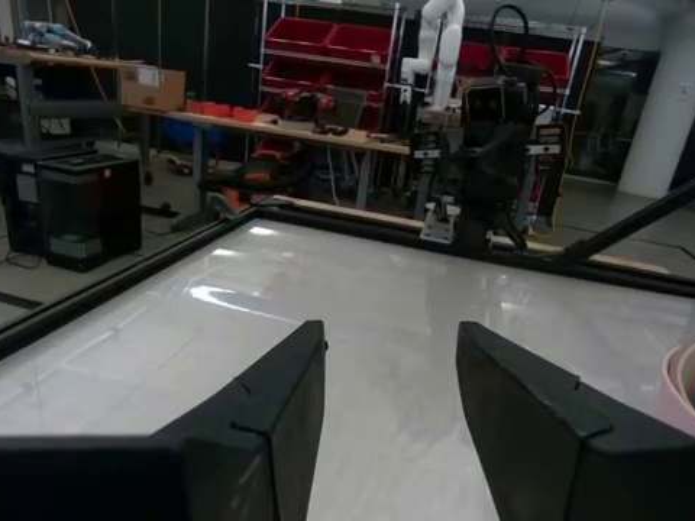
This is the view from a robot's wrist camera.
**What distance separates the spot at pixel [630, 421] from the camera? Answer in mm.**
Roughly 62 millimeters from the viewpoint.

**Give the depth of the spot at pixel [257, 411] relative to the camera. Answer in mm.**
Its depth is about 64 millimeters.

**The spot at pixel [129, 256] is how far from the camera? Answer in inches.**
That's 94.1 inches.

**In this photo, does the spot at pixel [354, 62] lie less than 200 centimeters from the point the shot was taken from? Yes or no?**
no

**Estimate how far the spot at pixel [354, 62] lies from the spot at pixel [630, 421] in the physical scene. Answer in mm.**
They're about 3457 millimeters apart.

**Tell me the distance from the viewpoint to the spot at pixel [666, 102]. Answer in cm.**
It's 359.0 centimeters away.

